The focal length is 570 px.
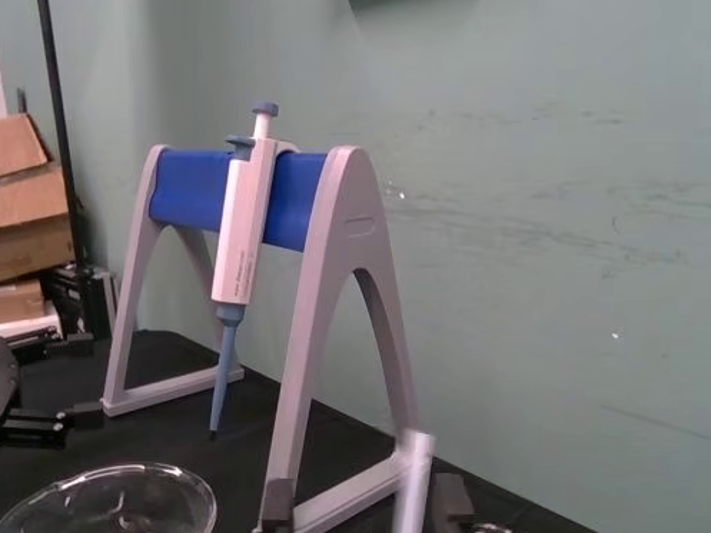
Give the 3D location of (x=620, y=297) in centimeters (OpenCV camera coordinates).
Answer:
(29.2, 3.5, 63.2)

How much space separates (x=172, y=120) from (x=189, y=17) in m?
0.225

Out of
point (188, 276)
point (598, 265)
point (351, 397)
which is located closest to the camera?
point (598, 265)

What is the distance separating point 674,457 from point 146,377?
24.10 inches

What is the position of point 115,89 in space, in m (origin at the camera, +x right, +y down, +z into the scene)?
(-0.623, -0.459, 1.456)

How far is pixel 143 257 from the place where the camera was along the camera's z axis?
0.560 metres

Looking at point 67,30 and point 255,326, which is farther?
point 67,30

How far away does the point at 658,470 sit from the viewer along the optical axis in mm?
629

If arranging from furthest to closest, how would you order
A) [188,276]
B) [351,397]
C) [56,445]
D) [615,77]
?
[188,276]
[351,397]
[615,77]
[56,445]

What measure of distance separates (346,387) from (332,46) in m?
0.560

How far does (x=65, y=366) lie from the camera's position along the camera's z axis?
696 millimetres

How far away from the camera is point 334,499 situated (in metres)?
0.417

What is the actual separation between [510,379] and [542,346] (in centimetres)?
7.1

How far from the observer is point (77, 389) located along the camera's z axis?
24.84 inches

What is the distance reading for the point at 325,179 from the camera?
36.7 cm

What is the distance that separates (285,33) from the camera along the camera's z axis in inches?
37.53

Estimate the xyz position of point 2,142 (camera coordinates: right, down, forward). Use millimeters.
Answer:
(-1012, -357, 1583)

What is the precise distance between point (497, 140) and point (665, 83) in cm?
19.0

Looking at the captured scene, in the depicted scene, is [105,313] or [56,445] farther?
[105,313]

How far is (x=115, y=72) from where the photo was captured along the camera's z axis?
4.716ft

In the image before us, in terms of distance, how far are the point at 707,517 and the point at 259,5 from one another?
982 millimetres

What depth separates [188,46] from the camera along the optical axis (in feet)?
3.854

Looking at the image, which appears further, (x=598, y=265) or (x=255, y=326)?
(x=255, y=326)
